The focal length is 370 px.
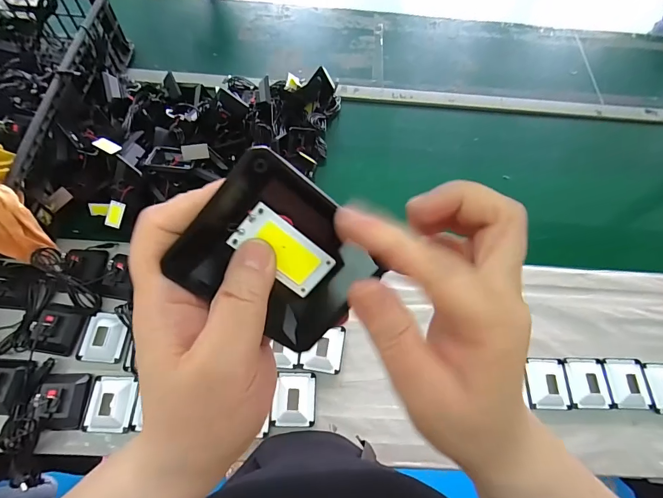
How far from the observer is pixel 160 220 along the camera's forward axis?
14.2cm

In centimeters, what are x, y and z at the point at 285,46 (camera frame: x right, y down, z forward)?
(-11.9, -52.1, 95.7)

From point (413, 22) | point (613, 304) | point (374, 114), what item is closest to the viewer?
point (613, 304)

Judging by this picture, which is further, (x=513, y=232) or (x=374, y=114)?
(x=374, y=114)

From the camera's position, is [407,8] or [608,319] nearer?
[608,319]

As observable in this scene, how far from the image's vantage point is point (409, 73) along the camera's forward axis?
37.16 inches

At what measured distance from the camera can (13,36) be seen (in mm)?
858

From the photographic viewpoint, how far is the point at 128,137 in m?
0.721

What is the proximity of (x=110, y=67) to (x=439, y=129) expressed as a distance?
2.533 ft

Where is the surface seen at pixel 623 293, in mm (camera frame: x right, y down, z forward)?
(546, 83, 697)

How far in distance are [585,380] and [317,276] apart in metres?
0.657

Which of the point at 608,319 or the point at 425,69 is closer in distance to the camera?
the point at 608,319

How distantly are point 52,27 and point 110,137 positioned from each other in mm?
445

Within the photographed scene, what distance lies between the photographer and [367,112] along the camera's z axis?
902 mm

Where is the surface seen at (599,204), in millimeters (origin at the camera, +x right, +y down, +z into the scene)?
(1070, -178, 1485)

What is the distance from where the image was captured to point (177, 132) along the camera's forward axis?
705mm

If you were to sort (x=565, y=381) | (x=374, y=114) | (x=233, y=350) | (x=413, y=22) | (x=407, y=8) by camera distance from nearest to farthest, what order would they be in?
(x=233, y=350) < (x=565, y=381) < (x=374, y=114) < (x=413, y=22) < (x=407, y=8)

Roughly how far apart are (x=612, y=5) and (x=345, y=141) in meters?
1.412

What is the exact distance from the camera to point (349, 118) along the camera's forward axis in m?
0.895

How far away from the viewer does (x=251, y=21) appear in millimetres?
1004

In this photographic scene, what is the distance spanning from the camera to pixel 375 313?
0.146 meters

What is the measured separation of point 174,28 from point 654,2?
1.652 m

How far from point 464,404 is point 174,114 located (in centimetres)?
75.6
